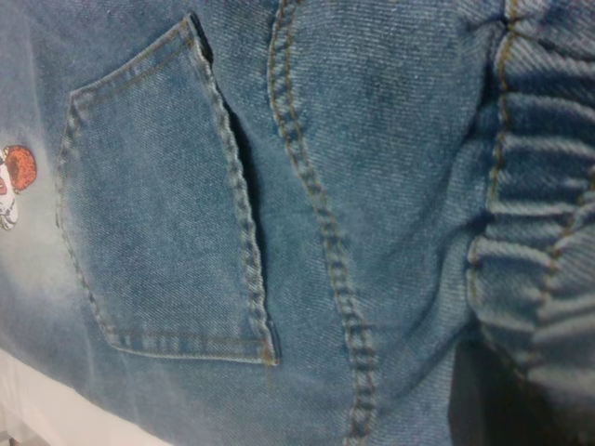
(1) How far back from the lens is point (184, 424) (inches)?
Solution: 10.2 in.
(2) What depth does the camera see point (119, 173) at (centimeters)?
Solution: 25.1 cm.
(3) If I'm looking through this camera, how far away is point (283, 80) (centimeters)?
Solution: 16.6 cm.
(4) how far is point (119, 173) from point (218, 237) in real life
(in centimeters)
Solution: 6.5 cm.
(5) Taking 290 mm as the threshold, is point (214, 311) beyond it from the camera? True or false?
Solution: False.
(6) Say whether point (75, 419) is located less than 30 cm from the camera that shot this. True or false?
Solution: False.
